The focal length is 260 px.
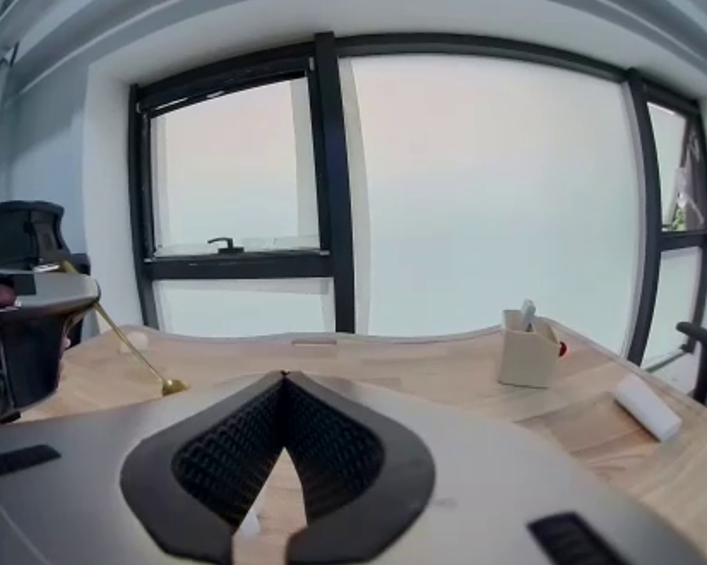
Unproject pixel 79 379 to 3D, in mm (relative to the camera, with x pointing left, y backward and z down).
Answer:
(556, -352, 238)

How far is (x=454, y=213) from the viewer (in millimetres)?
957

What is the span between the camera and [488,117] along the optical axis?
87.9cm

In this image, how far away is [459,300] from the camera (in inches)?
40.57

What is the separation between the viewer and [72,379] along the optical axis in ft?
1.132

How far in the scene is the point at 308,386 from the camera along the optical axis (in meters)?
0.100

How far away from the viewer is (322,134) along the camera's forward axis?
800 mm

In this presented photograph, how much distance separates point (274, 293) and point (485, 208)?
881 millimetres

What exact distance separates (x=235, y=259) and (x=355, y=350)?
0.595m

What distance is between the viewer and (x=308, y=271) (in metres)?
0.926

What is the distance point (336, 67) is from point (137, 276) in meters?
1.170

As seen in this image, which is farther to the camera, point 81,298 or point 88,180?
point 88,180

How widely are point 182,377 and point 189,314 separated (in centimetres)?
66.5

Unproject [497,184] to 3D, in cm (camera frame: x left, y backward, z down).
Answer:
(-57.4, -93.8, -36.0)

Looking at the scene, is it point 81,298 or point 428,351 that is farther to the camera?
point 428,351

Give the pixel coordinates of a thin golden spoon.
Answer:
(136, 350)

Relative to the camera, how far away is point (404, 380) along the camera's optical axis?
491 mm

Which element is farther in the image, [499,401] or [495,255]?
[495,255]
